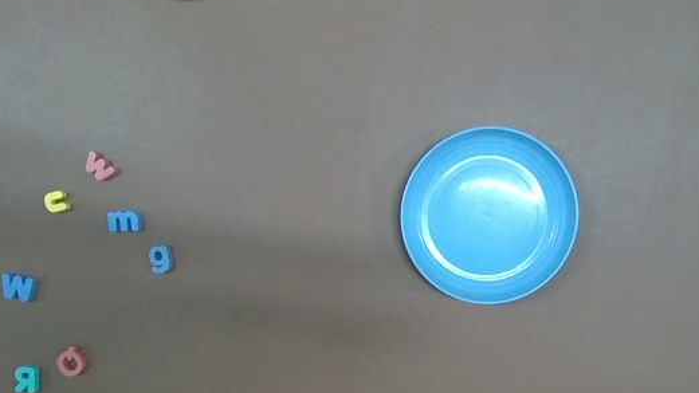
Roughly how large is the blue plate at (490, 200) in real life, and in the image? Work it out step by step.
Actual size ≈ 19.6 cm
Edge pixels: (401, 215), (577, 215)
Apparent size = 577 − 401 = 176 px
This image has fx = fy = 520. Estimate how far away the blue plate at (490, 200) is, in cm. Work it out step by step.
Depth = focal length × actual size ÷ apparent size = 520 × 19.6 ÷ 176 = 57.9 cm
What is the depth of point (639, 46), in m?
0.571
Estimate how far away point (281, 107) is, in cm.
59.7
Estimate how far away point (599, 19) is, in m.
0.570
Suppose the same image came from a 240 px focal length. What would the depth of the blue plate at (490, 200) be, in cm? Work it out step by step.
Depth = focal length × actual size ÷ apparent size = 240 × 19.6 ÷ 176 = 26.7 cm
